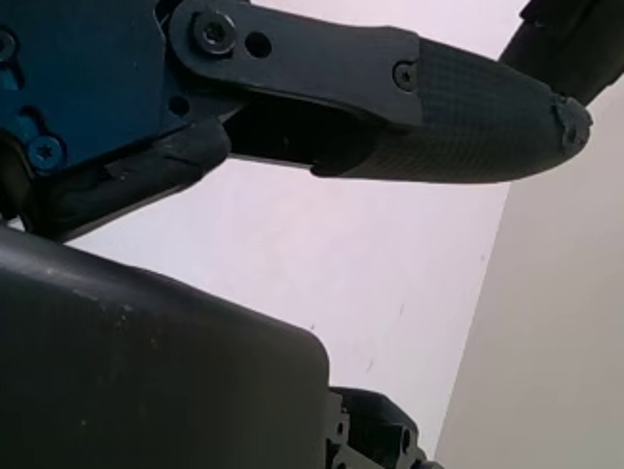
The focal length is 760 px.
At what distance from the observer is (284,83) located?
0.289ft

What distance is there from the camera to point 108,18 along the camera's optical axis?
80 millimetres

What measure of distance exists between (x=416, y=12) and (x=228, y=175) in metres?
0.19

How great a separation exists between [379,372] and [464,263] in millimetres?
156

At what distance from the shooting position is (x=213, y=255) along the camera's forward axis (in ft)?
1.03

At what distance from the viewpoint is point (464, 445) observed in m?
0.89

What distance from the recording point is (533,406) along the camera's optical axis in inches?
34.39

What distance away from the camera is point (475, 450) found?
88.5 cm

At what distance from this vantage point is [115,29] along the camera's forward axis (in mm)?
81

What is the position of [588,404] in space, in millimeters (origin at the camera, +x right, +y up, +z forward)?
(297, -181, 853)

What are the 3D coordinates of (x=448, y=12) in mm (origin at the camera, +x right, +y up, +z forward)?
(88, 143, 478)

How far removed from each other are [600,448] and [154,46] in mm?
855

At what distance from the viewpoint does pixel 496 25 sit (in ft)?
1.86

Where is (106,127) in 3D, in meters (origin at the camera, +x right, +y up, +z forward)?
(-0.022, 0.012, 0.079)

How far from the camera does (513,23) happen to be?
606 mm
